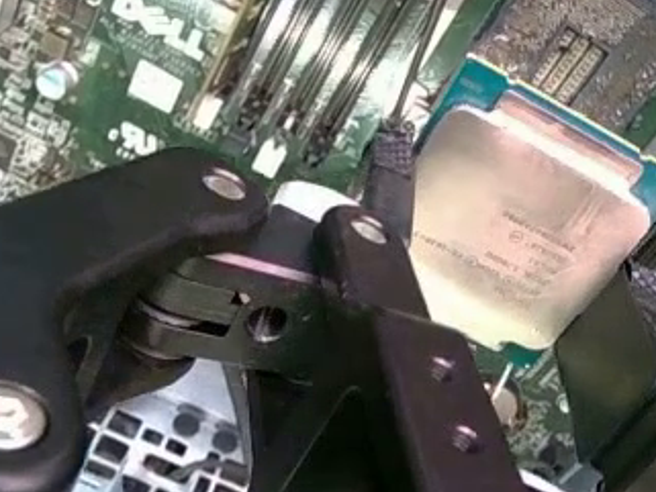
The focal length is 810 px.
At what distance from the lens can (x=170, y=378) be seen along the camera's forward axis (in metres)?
0.10

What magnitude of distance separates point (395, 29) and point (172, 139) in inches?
3.02

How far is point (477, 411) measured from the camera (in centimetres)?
8.1

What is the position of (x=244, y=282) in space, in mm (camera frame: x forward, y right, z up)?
(102, -10, -5)

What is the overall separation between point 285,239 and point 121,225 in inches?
1.01

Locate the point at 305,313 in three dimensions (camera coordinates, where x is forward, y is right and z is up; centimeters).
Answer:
(10.6, -0.3, -0.9)

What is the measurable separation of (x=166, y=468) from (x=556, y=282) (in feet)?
0.72

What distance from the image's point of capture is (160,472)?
1.041 feet

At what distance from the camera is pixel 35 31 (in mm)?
242

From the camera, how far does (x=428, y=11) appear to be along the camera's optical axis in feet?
0.71

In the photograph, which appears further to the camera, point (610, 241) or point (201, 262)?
point (610, 241)

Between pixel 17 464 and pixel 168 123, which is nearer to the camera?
pixel 17 464

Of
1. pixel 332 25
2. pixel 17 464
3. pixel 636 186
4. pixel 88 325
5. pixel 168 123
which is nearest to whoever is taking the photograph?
pixel 17 464

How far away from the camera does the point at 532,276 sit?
0.484 ft

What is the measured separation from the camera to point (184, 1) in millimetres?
229

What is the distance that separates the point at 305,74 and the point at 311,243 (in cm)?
12.5

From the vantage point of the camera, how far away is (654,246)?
0.785ft
